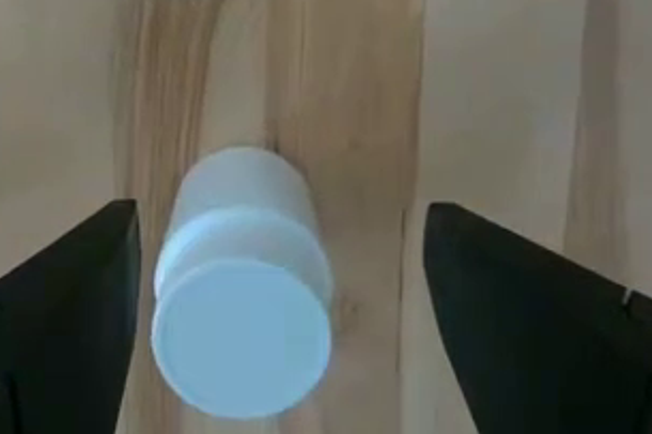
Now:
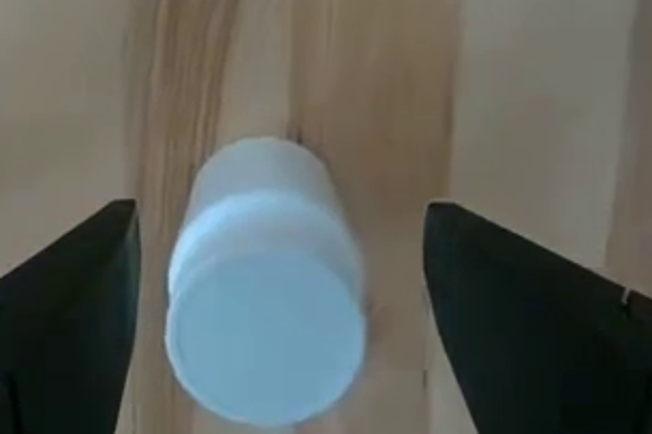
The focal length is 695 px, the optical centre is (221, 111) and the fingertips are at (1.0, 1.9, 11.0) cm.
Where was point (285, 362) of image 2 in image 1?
[260, 362]
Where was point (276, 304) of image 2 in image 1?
[252, 310]
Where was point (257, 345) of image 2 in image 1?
[235, 347]
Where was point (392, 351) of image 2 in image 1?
[360, 346]
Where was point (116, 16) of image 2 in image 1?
[101, 36]
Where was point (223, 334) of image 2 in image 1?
[204, 339]
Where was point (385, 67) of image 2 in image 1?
[355, 79]
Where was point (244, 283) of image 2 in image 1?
[224, 290]
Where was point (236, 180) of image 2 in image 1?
[217, 189]
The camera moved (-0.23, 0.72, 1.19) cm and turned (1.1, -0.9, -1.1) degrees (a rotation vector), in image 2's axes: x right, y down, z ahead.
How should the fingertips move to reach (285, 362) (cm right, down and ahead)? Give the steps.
Match in image 1: (260, 362)
Lens distortion: small
Without the rotation = (260, 362) rotated by (-1.1, 0.9, 1.1) degrees = (266, 378)
Parallax in x = 266 − 285 = -19 px
Pixels from centre = 266 − 221 = 45 px
Depth = (focal length × move right − pixels from centre × move ahead) ÷ parallax = (695 × (-0.23) − 45 × 1.19) ÷ (-19) = (-159.85 − 53.55) ÷ (-19) = -213.4 ÷ (-19) = 11.2 cm
Right of the camera = (x − centre x) × depth ÷ focal length = (285 − 221) × 11.2 ÷ 695 = 1.0 cm
Down from the camera = (y − centre y) × depth ÷ focal length = (362 − 111) × 11.2 ÷ 695 = 4.0 cm
Offset = (right, down, depth) − fingertips = (1.0, 4.0, 11.2) − (1.0, 1.9, 11.0) = (0.0, 2.1, 0.2) cm
Is that point where the fingertips would close? no
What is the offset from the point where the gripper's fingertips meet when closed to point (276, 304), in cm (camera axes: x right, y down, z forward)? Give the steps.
Match in image 1: (252, 310)
Lens distortion: small
Without the rotation = (252, 310) rotated by (-1.1, 0.9, 1.1) degrees = (259, 325)
Parallax in y = 325 − 304 = 21 px
Pixels from centre = 325 − 111 = 214 px
Depth = (focal length × move down − pixels from centre × move ahead) ÷ parallax = (695 × 0.72 − 214 × 1.19) ÷ 21 = (500.4 − 254.66) ÷ 21 = 245.74 ÷ 21 = 11.7 cm
Right of the camera = (x − centre x) × depth ÷ focal length = (276 − 221) × 11.7 ÷ 695 = 0.9 cm
Down from the camera = (y − centre y) × depth ÷ focal length = (304 − 111) × 11.7 ÷ 695 = 3.2 cm
Offset = (right, down, depth) − fingertips = (0.9, 3.2, 11.7) − (1.0, 1.9, 11.0) = (-0.1, 1.3, 0.7) cm
Is that point where the fingertips would close? maybe
